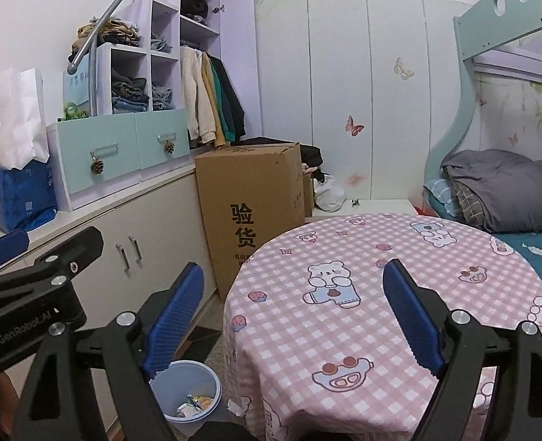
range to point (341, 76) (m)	1.47
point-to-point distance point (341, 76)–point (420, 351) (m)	1.73
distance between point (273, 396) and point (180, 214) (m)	1.00
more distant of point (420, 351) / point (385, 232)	point (385, 232)
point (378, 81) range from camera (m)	1.41
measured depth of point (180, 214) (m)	1.14
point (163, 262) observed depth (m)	1.03
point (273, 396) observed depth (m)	0.25
